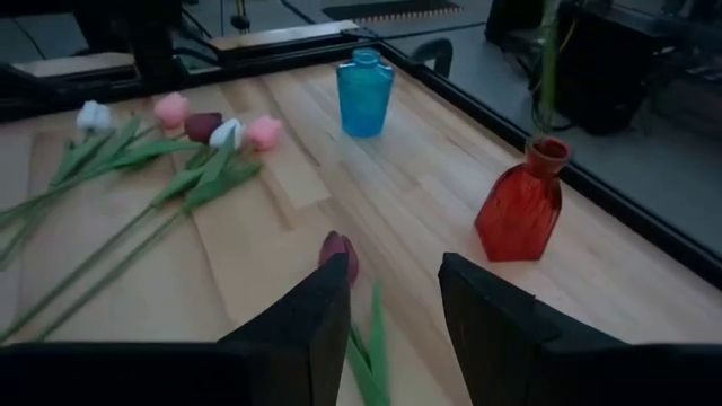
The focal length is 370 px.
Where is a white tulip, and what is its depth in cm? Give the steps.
Pixel: (231, 128)
Opposite edges: (213, 132), (242, 134)
Size in pixels = √((242 - 213)² + (134 - 132)²) = 29 px
Actual size ≈ 3.2 cm
Distance = focal length · actual size / size in pixels = 370 · 3.2 / 29 = 40.8 cm
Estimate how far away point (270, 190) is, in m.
0.389
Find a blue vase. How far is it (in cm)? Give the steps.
Pixel: (364, 74)
Opposite edges: (365, 49), (365, 137)
Size in pixels = 137 - 49 = 88 px
Actual size ≈ 10.4 cm
Distance = focal length · actual size / size in pixels = 370 · 10.4 / 88 = 43.7 cm
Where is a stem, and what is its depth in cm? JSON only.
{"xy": [119, 270], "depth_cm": 30.6}
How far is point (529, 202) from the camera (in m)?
0.302
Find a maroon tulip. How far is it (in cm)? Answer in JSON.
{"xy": [204, 122], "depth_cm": 42.3}
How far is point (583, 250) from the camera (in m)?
0.352
